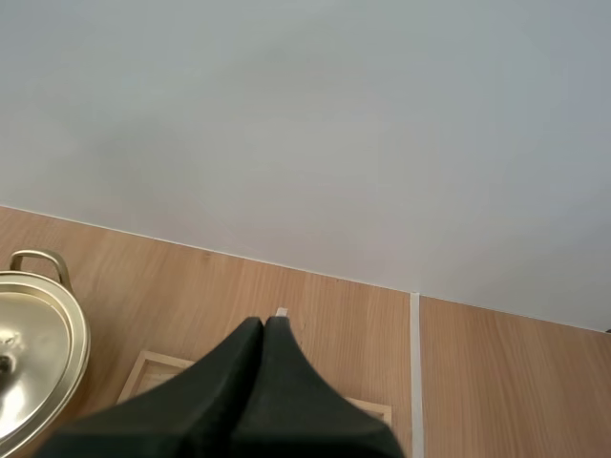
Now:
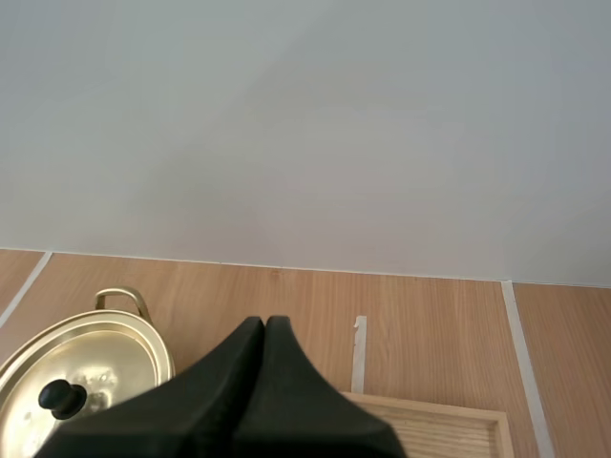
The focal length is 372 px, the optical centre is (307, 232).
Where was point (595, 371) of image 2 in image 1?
[469, 378]
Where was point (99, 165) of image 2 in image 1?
[34, 120]
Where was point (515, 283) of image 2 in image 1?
[421, 296]
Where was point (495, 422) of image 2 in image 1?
[382, 414]
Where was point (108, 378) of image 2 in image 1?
[15, 342]
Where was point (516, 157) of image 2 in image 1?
[436, 191]
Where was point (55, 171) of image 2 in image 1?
out of view
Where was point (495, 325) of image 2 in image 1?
[398, 331]
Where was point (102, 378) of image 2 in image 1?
[9, 342]
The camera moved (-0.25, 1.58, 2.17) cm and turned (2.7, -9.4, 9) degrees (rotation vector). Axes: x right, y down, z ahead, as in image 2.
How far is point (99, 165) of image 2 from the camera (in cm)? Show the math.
Match in image 1: (34, 120)
Lens distortion: small
Corrected for the turn = (34, 120) rotated by (-2.7, 9.4, -9) degrees = (110, 183)
Parallax in y = 183 - 165 = 18 px
Pixels from centre = 183 - 232 = -49 px
Depth = (focal length × move down - pixels from centre × move ahead) / parallax = (372 × 1.58 - (-49) × 2.17) / 18 = (587.76 - (-106.33)) / 18 = 694.09 / 18 = 38.6 cm
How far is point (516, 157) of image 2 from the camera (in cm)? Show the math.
Match in image 1: (436, 191)
Lens distortion: small
Corrected for the turn = (436, 191) rotated by (-2.7, 9.4, -9) degrees = (501, 180)
Parallax in y = 180 - 157 = 23 px
Pixels from centre = 180 - 232 = -52 px
Depth = (focal length × move down - pixels from centre × move ahead) / parallax = (372 × 1.58 - (-52) × 2.17) / 23 = (587.76 - (-112.84)) / 23 = 700.6 / 23 = 30.5 cm
